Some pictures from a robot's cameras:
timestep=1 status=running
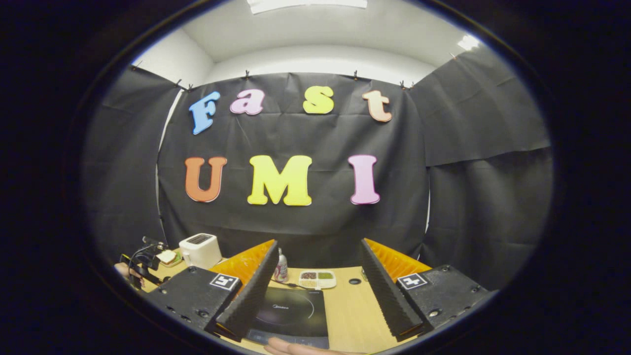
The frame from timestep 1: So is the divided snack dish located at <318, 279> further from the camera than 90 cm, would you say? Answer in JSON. {"value": false}
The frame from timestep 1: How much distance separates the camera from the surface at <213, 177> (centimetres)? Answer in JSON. {"value_cm": 80.4}
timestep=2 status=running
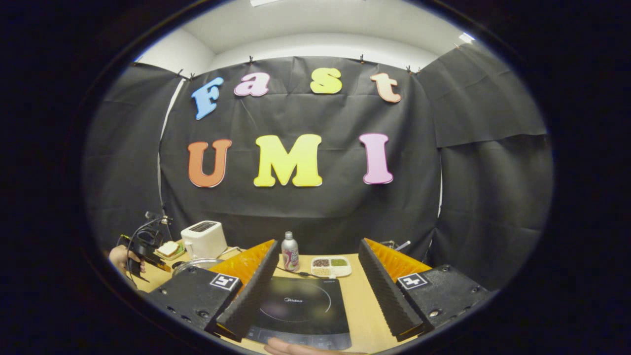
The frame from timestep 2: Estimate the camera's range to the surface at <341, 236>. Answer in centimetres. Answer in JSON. {"value_cm": 79.1}
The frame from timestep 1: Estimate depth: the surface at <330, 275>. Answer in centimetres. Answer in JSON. {"value_cm": 60.2}
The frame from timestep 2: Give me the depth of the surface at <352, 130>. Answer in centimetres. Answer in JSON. {"value_cm": 79.3}
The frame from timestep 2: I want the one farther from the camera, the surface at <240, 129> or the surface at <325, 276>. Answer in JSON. {"value": "surface at <240, 129>"}
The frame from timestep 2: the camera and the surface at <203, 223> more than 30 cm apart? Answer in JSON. {"value": true}
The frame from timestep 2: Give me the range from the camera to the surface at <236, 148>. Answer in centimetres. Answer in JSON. {"value_cm": 78.2}
